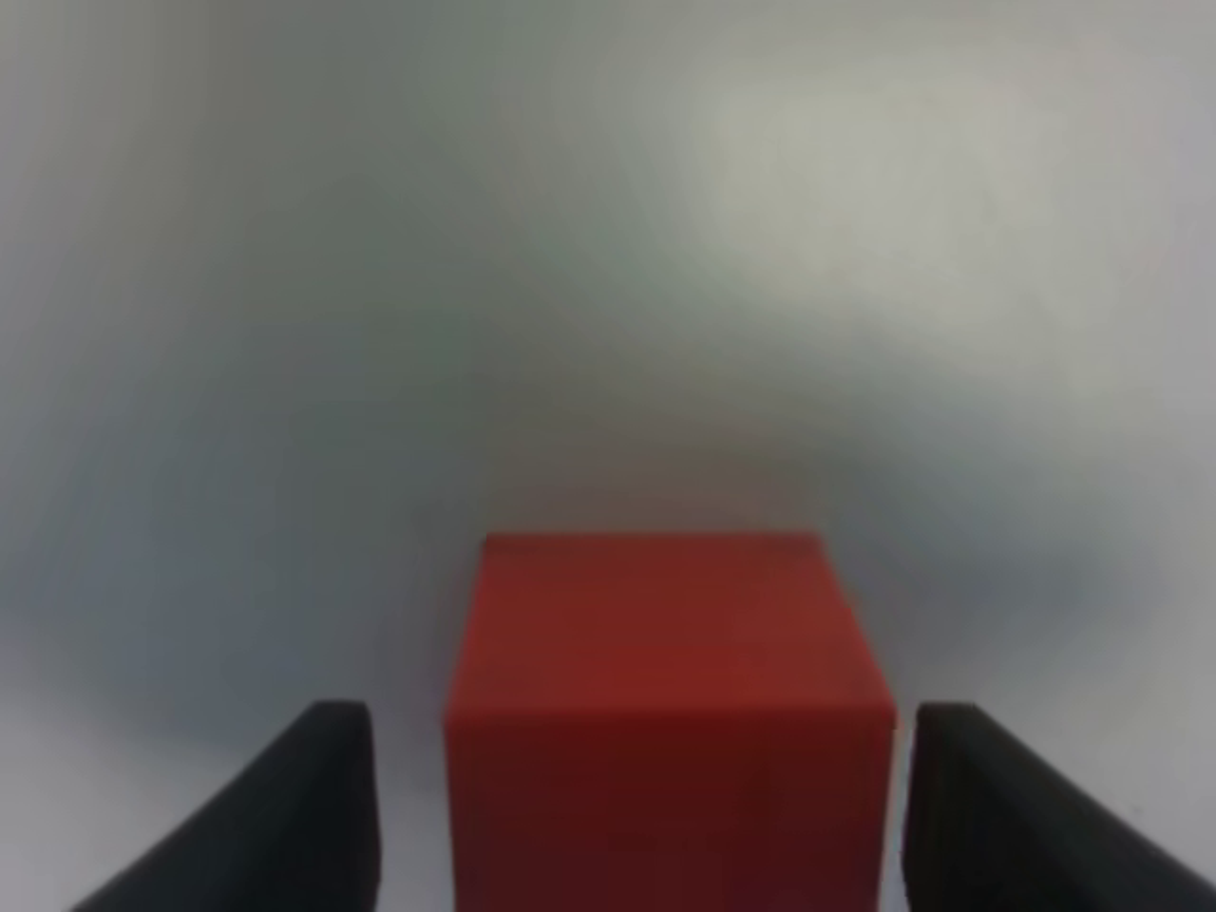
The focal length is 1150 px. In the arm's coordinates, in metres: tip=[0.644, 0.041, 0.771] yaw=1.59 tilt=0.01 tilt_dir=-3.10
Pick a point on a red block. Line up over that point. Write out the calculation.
Red block: at (671, 715)
Going straight down, the gripper lands at: (650, 744)
Gap right in the picture ≈ 0.001 m
Gap up in the picture ≈ 0.015 m
Picture right, in the arm's axes = (cos(yaw), sin(yaw)) = (cos(1.59), sin(1.59)) = (-0.019, 1.000)
Picture up, in the arm's axes = (-sin(yaw), cos(yaw)) = (-1.000, -0.019)
Move = gap right · picture right + gap up · picture up = 0.001 · (-0.019, 1.000) + 0.015 · (-1.000, -0.019) = (-0.015, 0.001) m
Goal = tip + move = (0.644, 0.041) + (-0.015, 0.001) = (0.629, 0.042) m
Length of the move = √((-0.015)² + 0.001²) = 0.015 m
Lined up already (within 0.02 m)? 0.015 < 0.02, so yes
